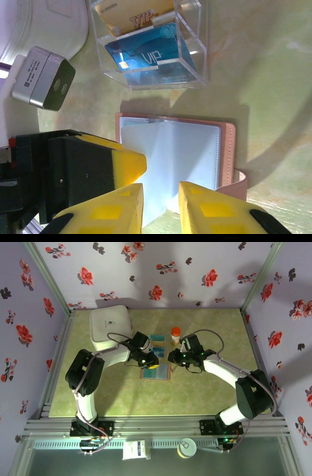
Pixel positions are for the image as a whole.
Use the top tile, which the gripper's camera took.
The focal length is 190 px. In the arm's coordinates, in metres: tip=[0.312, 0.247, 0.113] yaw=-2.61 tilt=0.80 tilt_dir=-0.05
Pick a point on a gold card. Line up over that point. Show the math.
Gold card: at (132, 14)
Going straight down, the gripper lands at: (230, 155)
Offset right in the picture: about -0.071 m
Offset up in the picture: about 0.129 m
Picture right, in the arm's axes = (cos(yaw), sin(yaw)) = (cos(-2.61), sin(-2.61)) = (-0.862, -0.507)
Picture up, in the arm's axes = (-sin(yaw), cos(yaw)) = (0.507, -0.862)
Move = offset right * picture right + offset up * picture up = -0.071 * (-0.862, -0.507) + 0.129 * (0.507, -0.862) = (0.127, -0.075) m
New position = tip + move = (0.312, 0.247) + (0.127, -0.075) = (0.439, 0.172) m
Length of the move = sqrt(0.127^2 + (-0.075)^2) = 0.147 m
Lined up to begin with (within 0.02 m)? 0.147 >= 0.02, so no
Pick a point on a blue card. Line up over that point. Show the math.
Blue card: at (146, 55)
Going straight down, the gripper lands at: (230, 155)
Offset right in the picture: about -0.068 m
Offset up in the picture: about 0.093 m
Picture right, in the arm's axes = (cos(yaw), sin(yaw)) = (cos(-2.61), sin(-2.61)) = (-0.862, -0.507)
Picture up, in the arm's axes = (-sin(yaw), cos(yaw)) = (0.507, -0.862)
Move = offset right * picture right + offset up * picture up = -0.068 * (-0.862, -0.507) + 0.093 * (0.507, -0.862) = (0.106, -0.046) m
New position = tip + move = (0.312, 0.247) + (0.106, -0.046) = (0.418, 0.201) m
Length of the move = sqrt(0.106^2 + (-0.046)^2) = 0.116 m
Lined up to begin with (within 0.02 m)? 0.116 >= 0.02, so no
